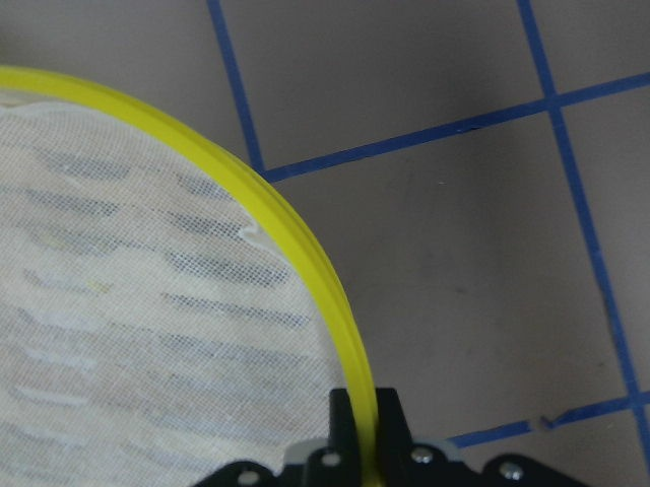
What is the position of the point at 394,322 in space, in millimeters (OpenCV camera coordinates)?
(50, 64, 368)

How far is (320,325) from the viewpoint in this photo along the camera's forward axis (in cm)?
17.3

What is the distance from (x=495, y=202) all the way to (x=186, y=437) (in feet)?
0.909

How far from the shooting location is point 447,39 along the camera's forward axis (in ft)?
1.209

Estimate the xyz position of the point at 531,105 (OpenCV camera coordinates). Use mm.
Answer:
(156, -106, 365)

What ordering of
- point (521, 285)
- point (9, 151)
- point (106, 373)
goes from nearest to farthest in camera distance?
1. point (9, 151)
2. point (106, 373)
3. point (521, 285)

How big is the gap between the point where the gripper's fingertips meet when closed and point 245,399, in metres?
0.055

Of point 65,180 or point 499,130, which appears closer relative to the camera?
point 65,180

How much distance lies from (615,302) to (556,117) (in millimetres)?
151

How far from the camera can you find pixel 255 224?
170 millimetres

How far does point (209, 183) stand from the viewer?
171mm

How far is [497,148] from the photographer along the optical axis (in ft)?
1.200

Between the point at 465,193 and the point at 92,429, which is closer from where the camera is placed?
the point at 92,429

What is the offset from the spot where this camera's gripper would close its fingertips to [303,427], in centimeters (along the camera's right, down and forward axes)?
(-2.1, 1.1, 1.9)

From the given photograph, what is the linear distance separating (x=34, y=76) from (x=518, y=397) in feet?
1.200

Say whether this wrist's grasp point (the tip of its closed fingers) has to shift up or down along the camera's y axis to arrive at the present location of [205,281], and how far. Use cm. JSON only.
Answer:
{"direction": "up", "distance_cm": 4.4}

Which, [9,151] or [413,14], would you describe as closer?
[9,151]

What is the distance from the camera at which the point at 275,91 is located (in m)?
0.374

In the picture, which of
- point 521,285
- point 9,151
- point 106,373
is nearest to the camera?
point 9,151

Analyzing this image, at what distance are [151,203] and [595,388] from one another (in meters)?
0.351

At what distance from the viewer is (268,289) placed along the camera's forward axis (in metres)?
0.180

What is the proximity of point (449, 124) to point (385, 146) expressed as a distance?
0.053m

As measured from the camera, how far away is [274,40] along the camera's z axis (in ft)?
1.229

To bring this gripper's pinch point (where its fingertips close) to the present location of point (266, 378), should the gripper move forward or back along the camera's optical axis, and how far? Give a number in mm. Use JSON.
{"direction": "forward", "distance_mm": 27}

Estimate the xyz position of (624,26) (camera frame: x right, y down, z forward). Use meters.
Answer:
(0.228, -0.166, 0.362)

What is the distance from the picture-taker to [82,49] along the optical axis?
1.252 feet

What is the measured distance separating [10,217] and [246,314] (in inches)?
4.01
